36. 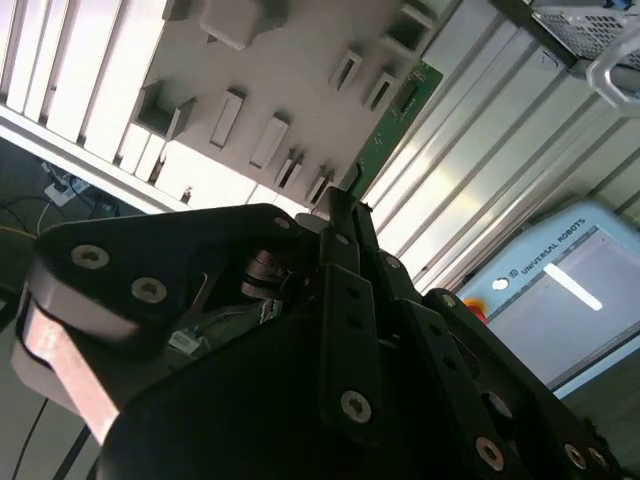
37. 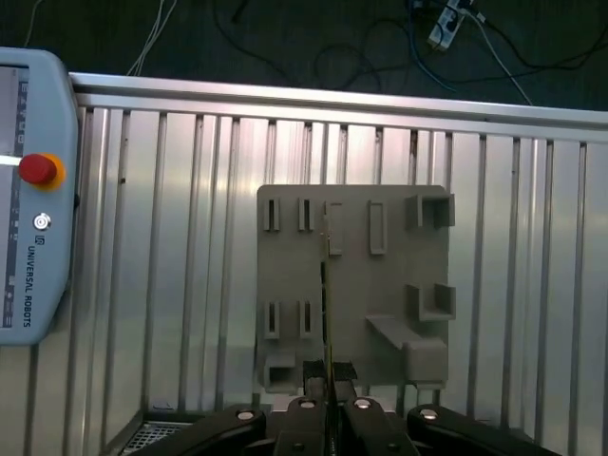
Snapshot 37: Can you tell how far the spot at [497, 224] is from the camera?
Roughly 421 mm.
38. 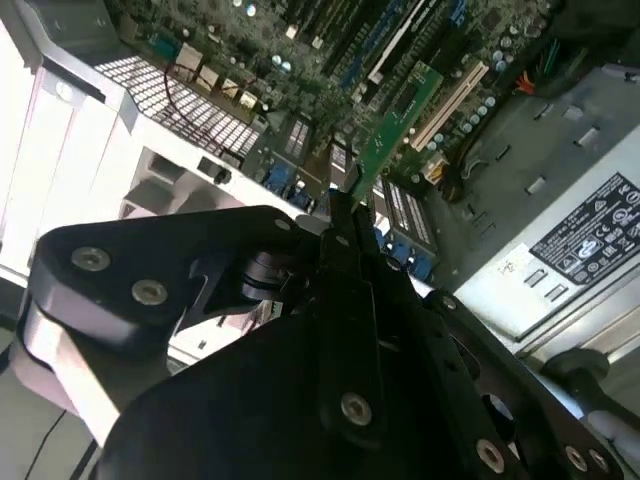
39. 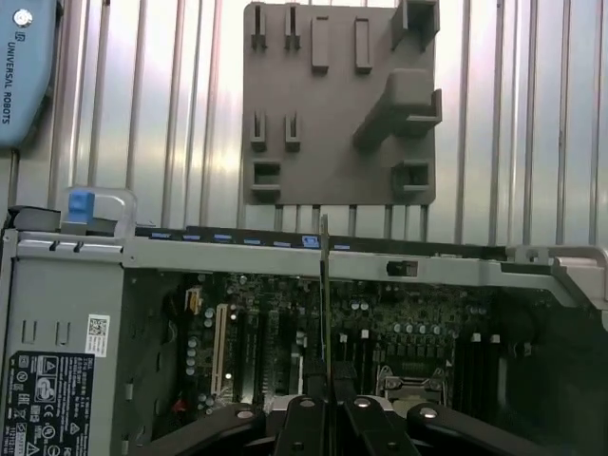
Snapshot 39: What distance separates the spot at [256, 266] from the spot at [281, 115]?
Just about 223 mm.
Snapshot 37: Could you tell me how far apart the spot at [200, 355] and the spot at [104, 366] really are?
My estimate is 103 mm.
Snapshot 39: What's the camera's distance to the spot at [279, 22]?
Depth: 403 mm.
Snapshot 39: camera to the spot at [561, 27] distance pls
Looks like 429 mm.
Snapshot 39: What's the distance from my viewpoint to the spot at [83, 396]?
The depth is 227 mm.
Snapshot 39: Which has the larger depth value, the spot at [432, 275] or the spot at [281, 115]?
I think the spot at [281, 115].
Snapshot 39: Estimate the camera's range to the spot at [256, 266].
Looks like 230 mm.
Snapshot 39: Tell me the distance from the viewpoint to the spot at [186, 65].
Looks like 403 mm.
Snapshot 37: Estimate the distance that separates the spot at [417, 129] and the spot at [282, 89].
That's roughly 158 mm.
